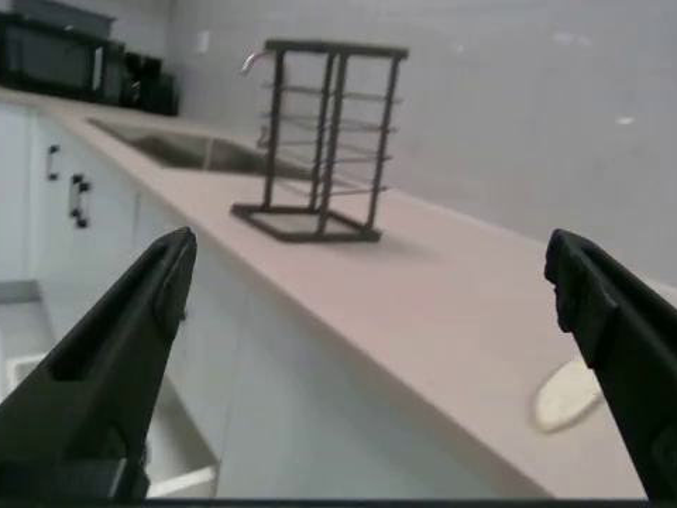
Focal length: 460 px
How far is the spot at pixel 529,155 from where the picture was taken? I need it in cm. 83.6
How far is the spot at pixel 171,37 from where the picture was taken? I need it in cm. 200.7
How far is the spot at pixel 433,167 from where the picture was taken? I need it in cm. 99.6
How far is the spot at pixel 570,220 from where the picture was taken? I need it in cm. 78.8
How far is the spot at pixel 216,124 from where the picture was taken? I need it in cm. 172.1
